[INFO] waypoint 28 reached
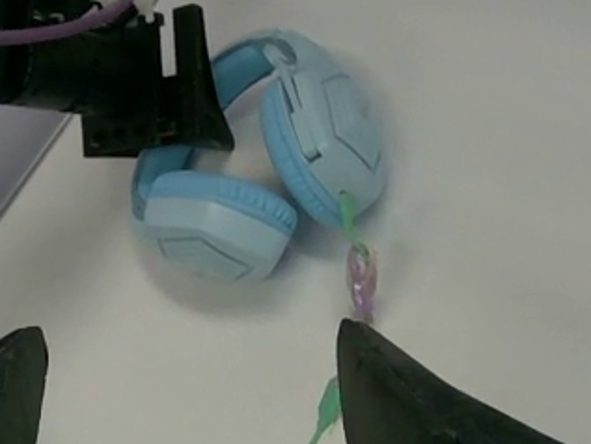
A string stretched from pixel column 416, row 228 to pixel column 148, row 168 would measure 19.3 centimetres.
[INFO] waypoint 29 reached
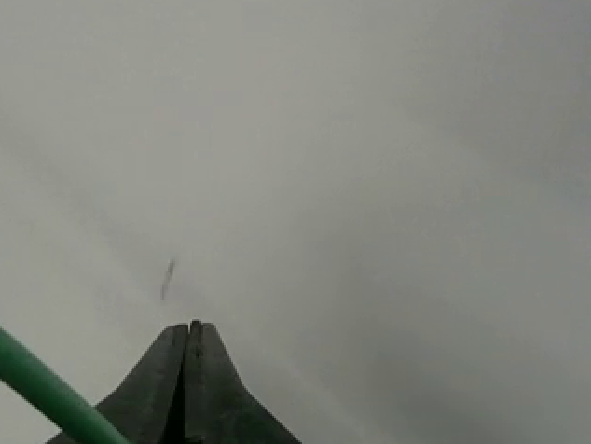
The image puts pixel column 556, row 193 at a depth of 17.4 centimetres.
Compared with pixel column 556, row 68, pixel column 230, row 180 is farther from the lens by 3.7 centimetres.
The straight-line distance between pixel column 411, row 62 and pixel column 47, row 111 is 13.1 centimetres.
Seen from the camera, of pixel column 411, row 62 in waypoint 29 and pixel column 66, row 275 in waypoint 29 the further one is pixel column 66, row 275 in waypoint 29.
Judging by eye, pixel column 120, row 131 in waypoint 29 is 23.7 centimetres from the camera.
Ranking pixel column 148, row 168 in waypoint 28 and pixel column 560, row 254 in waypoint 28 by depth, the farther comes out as pixel column 148, row 168 in waypoint 28.
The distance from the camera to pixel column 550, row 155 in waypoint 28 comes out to 46.2 centimetres.
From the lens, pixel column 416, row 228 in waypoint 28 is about 47.9 centimetres away.
